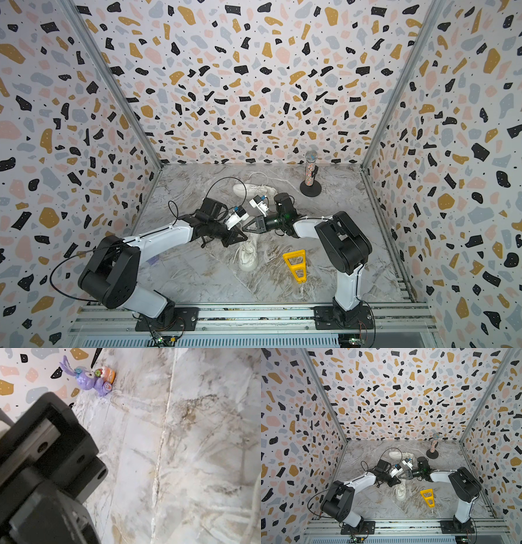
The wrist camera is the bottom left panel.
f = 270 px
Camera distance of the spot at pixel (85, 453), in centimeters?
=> The depth is 13.7 centimeters.
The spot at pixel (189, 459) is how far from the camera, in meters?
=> About 0.252 meters from the camera.
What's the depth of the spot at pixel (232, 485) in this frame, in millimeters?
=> 207 millimeters or so.
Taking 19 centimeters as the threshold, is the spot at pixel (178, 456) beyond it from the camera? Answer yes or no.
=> Yes
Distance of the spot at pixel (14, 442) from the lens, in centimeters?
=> Estimated at 10.9 centimeters.
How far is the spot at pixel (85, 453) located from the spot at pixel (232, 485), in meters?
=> Best guess: 0.121 meters.
